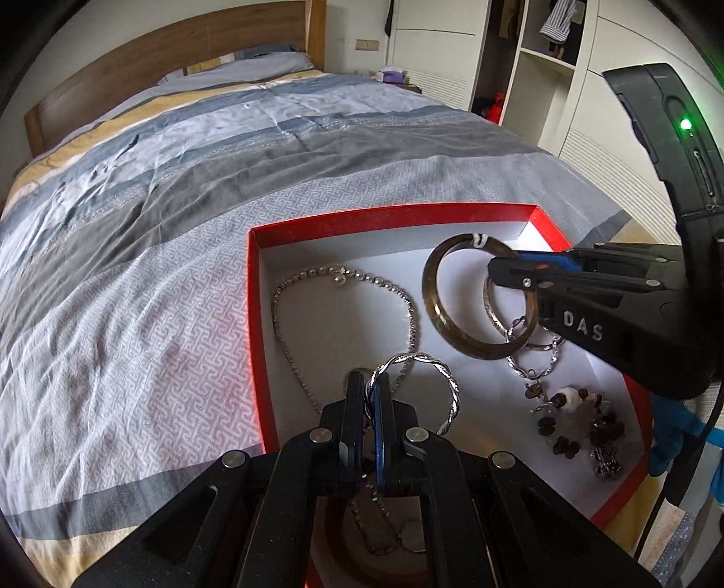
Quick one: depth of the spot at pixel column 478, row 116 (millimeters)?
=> The depth is 505 mm.
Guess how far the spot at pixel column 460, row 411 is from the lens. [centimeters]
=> About 12.9 cm.
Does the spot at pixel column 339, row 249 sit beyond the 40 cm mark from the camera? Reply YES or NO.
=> NO
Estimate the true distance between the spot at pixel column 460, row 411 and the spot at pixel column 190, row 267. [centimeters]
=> Around 19.6 cm, point to point.
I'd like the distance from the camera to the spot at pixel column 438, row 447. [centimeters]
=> Estimated at 6.8 cm.
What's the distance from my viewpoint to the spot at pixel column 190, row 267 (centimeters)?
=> Somewhere near 16.9 cm.
